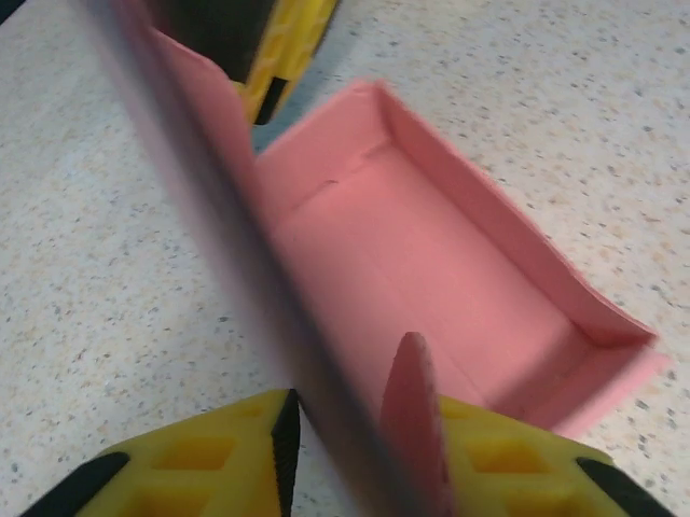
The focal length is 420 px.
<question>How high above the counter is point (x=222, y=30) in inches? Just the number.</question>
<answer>4.6</answer>
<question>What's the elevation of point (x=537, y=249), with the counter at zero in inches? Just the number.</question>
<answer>0.8</answer>
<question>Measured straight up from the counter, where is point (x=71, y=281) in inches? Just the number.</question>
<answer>0.0</answer>
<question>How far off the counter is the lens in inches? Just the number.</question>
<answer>7.2</answer>
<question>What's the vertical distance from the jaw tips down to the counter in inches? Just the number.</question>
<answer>3.4</answer>
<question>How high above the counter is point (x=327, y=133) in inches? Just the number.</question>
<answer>1.4</answer>
